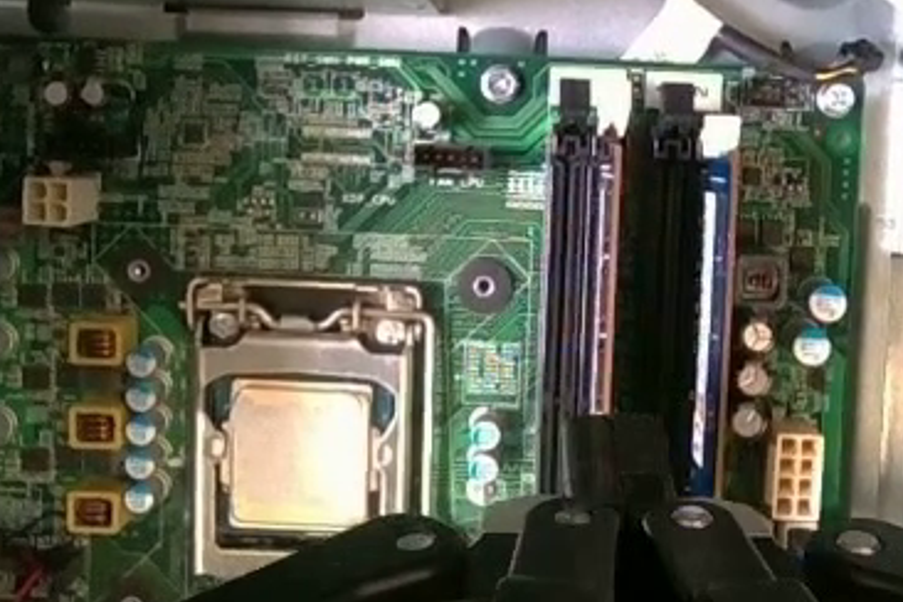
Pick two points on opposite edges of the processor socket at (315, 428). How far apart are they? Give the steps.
Actual size ~ 5.1 cm
Opposite edges: (193, 428), (430, 428)
Size in the image = 430 - 193 = 237 px
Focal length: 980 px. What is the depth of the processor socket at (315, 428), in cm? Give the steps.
Distance from the camera = focal length * actual size / size in the image = 980 * 5.1 / 237 = 21.1 cm
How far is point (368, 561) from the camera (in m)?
0.106
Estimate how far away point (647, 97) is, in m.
0.208
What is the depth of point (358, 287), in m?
0.208
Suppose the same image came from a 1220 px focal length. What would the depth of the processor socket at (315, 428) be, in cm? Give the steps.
Distance from the camera = focal length * actual size / size in the image = 1220 * 5.1 / 237 = 26.3 cm
